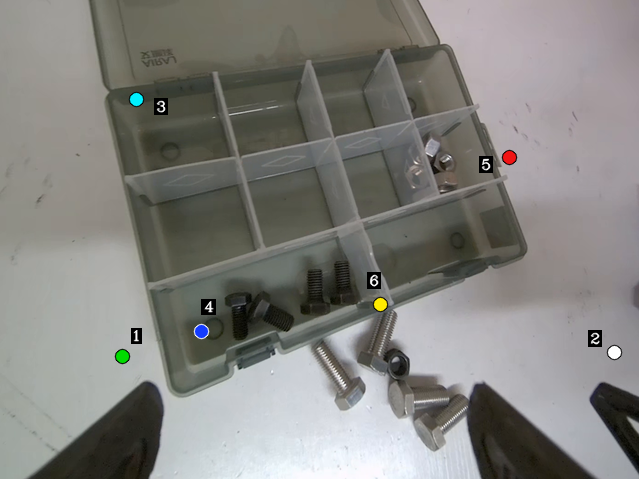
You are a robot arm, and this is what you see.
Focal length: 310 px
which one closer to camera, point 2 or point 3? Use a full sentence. Between point 2 and point 3, the lens is nearest to point 3.
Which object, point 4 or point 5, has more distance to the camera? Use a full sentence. Seen from the camera, of point 4 and point 5 the further one is point 5.
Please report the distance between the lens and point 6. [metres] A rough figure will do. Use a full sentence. The range from the camera to point 6 is 0.24 m.
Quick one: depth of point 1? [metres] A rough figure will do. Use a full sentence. Relative to the camera, point 1 sits at a depth of 0.23 m.
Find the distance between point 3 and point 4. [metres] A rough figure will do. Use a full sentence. As the crow flies, point 3 to point 4 is 0.17 m.
